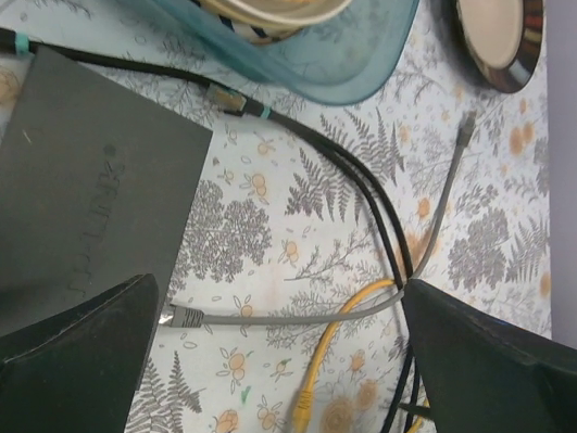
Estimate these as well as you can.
### So which is further, the spot at [461, 378] or the spot at [524, 135]?
spot at [524, 135]

### Is the spot at [413, 75] more distant from the camera than 40 inches?
No

### What distance is the spot at [88, 26] from the camera at in inches? Round it. Leave out the unit.
9

### Given the spot at [187, 217] and the spot at [340, 238], return the one closer to the camera.
spot at [187, 217]

### Guess how far the spot at [527, 386] is from the lens. In inches, please. Round it. Leave out the unit.
3

